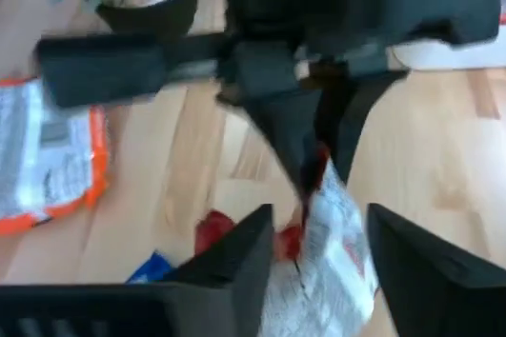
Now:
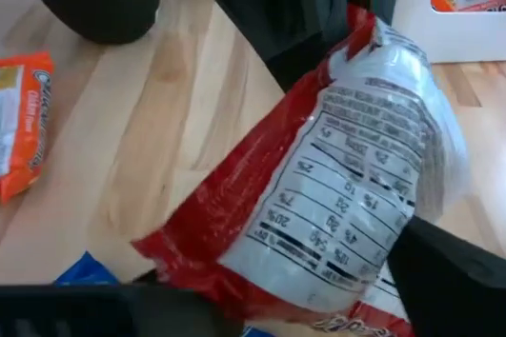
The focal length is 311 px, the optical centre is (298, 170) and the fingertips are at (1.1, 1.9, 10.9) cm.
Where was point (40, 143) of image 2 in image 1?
[109, 154]
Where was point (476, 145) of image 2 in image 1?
[488, 158]
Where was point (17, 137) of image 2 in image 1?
[93, 152]
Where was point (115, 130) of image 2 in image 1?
[165, 137]
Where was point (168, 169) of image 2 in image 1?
[211, 175]
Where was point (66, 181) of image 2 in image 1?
[131, 183]
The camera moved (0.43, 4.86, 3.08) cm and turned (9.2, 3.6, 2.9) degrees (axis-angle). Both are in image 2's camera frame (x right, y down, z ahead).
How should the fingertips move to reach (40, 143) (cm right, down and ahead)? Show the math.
In image 1: (109, 154)
Lens distortion: small
Corrected for the turn = (109, 154) rotated by (-9.2, -3.6, -2.9) degrees = (80, 215)
Parallax in y = 215 - 143 = 72 px
Pixels from centre = 215 - 170 = 45 px
Depth = (focal length * move down - pixels from centre * move ahead) / parallax = (311 * 4.86 - 45 * 3.08) / 72 = (1511.46 - 138.6) / 72 = 1372.86 / 72 = 19.1 cm
Right of the camera: about -16.1 cm
Down from the camera: about -1.7 cm
Offset = (right, down, depth) - fingertips = (-16.1, -1.7, 19.1) - (1.1, 1.9, 10.9) = (-17.2, -3.6, 8.2) cm
Between the fingers? no
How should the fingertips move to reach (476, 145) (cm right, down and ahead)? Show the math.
In image 1: (488, 158)
Lens distortion: small
Corrected for the turn = (488, 158) rotated by (-9.2, -3.6, -2.9) degrees = (463, 199)
Parallax in y = 199 - 145 = 54 px
Pixels from centre = 199 - 170 = 29 px
Depth = (focal length * move down - pixels from centre * move ahead) / parallax = (311 * 4.86 - 29 * 3.08) / 54 = (1511.46 - 89.32) / 54 = 1422.14 / 54 = 26.3 cm
Right of the camera: about 15.3 cm
Down from the camera: about -2.2 cm
Offset = (right, down, depth) - fingertips = (15.3, -2.2, 26.3) - (1.1, 1.9, 10.9) = (14.2, -4.1, 15.4) cm
Between the fingers? no
